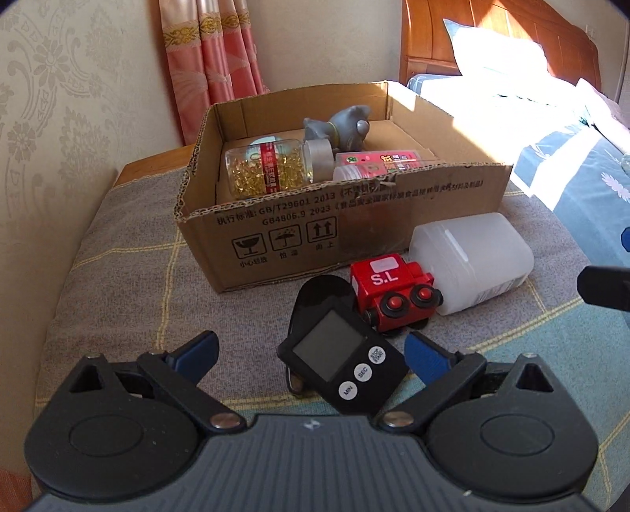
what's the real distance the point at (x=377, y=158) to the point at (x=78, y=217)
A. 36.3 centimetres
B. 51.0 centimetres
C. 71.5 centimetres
A
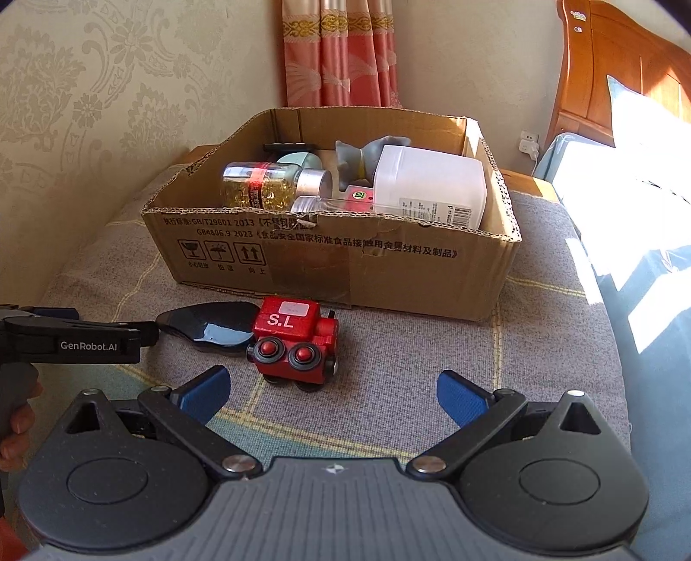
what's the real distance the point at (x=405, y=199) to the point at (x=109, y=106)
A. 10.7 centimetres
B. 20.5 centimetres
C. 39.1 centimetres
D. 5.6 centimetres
C
